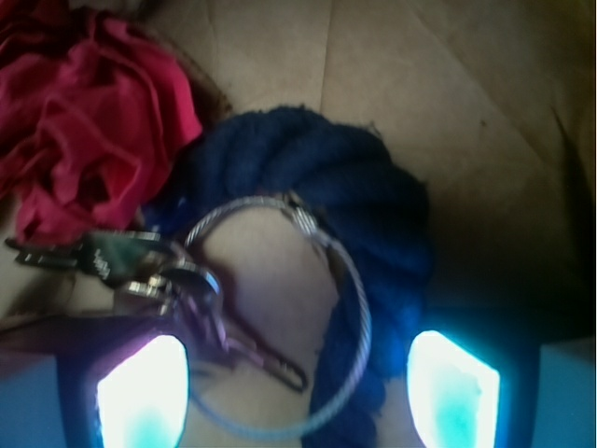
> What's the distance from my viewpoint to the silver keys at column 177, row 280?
7.7 centimeters
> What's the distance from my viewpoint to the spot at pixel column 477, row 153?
7.3 centimeters
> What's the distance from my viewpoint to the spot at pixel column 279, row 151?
6.1 centimeters
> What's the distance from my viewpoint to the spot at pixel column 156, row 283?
7.7 centimeters
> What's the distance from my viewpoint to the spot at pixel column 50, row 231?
6.7 centimeters
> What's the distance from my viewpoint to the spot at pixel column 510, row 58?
7.0 centimeters
